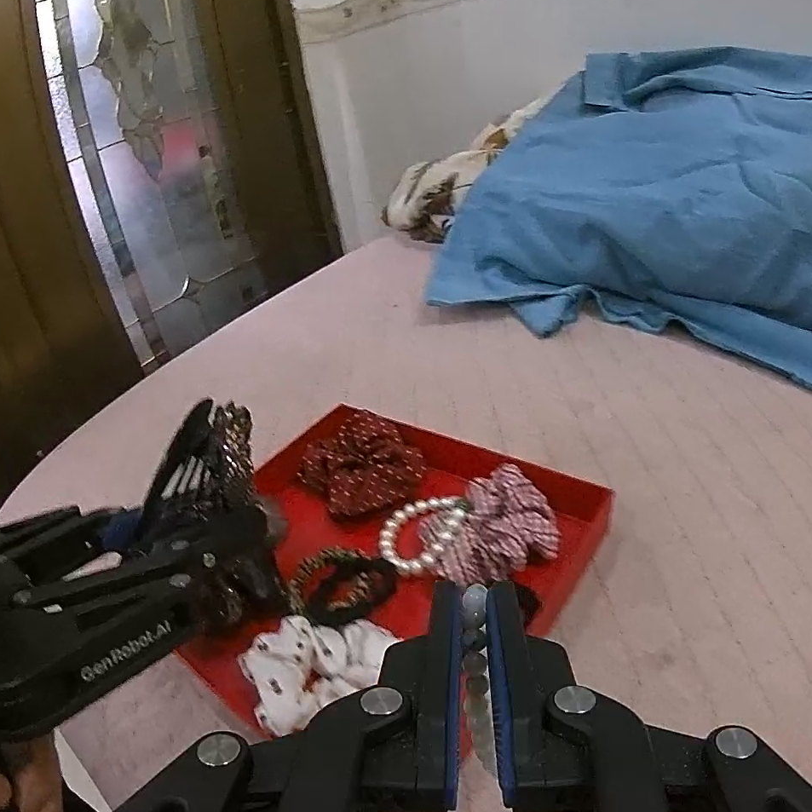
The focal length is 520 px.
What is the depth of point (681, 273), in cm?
50.9
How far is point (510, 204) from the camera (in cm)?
61.5
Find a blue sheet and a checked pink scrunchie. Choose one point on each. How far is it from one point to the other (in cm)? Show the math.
Blue sheet: pixel (773, 196), depth ≈ 42.1 cm
Checked pink scrunchie: pixel (513, 523), depth ≈ 31.1 cm
Difference across the image ≈ 42.4 cm
Depth difference = 42.1 − 31.1 = 11.0 cm
Straight-line distance = √(difference across the image² + depth difference²) = √(42.4² + 11.0²) = 43.8 cm
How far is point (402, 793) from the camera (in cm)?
6.7
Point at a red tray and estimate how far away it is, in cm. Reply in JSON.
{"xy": [579, 503], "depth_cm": 33.8}
